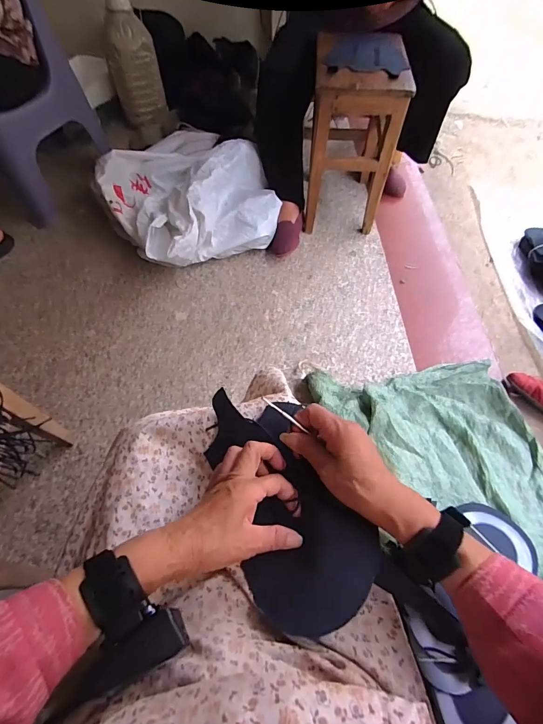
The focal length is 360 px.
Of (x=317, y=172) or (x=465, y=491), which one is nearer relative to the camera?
(x=465, y=491)

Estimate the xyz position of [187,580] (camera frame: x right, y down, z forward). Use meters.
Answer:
(-0.089, 0.232, 0.383)

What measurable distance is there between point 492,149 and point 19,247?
185.0cm

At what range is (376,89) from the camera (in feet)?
2.755

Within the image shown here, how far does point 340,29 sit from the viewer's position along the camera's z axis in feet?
3.206

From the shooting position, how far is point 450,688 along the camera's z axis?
1.907ft

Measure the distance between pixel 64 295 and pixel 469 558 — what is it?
1134 mm

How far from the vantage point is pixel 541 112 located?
1648mm

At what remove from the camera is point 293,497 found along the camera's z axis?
1.202 feet

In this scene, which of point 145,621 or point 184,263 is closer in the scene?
point 145,621

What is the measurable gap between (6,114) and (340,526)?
129.8 centimetres

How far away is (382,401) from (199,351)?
483 mm

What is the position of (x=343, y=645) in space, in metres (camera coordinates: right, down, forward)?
(0.062, 0.243, 0.311)

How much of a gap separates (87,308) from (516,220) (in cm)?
144.6

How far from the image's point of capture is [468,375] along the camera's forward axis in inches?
35.97

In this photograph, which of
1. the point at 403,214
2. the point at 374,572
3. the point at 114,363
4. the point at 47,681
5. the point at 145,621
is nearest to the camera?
the point at 47,681

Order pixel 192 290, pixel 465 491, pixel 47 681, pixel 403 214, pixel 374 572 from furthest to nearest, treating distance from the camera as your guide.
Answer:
1. pixel 403 214
2. pixel 192 290
3. pixel 465 491
4. pixel 374 572
5. pixel 47 681

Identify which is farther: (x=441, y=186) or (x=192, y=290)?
(x=441, y=186)

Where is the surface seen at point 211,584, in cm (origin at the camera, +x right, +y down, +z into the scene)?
(-5.9, 21.9, 35.7)

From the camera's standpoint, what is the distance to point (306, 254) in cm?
113.9

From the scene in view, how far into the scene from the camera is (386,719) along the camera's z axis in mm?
226

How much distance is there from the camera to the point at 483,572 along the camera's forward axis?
0.920ft

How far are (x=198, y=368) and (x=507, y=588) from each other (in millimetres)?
779
